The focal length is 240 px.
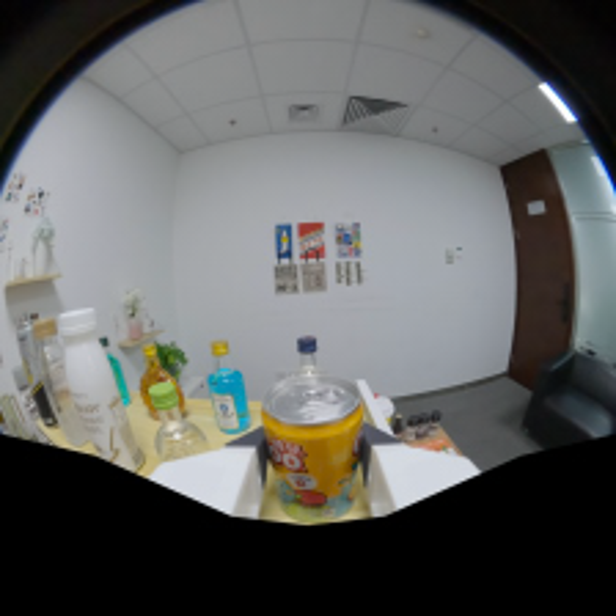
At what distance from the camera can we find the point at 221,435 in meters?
0.21

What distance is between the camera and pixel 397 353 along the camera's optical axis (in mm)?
2006

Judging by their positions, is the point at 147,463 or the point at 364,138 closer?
the point at 147,463

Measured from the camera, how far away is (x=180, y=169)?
1749 mm

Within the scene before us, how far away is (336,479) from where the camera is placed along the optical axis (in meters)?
0.09

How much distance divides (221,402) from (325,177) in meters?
2.00

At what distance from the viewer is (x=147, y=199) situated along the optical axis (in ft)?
4.55

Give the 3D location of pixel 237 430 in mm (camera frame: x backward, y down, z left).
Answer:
(-218, 124, 72)

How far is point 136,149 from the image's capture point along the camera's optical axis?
3.512 feet

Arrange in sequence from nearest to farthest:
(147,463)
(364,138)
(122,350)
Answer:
(147,463) → (122,350) → (364,138)

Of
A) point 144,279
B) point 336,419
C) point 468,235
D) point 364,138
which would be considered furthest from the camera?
point 468,235

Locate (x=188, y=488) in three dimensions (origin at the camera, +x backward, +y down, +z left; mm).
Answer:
(-55, 60, 40)

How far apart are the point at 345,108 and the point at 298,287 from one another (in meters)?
1.56

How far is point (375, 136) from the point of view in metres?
1.74

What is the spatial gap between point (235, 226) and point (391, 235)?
1306 mm

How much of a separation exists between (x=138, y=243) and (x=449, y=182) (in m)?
2.75

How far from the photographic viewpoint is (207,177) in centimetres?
177.2

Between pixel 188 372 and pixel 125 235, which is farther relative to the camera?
pixel 188 372

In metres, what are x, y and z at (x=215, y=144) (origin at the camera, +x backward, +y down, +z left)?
(-1.726, -1.552, 0.865)

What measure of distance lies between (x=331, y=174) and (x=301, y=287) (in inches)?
39.40

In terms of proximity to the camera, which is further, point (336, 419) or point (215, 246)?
point (215, 246)

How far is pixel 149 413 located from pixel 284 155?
2120 millimetres

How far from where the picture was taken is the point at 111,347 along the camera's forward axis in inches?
41.90
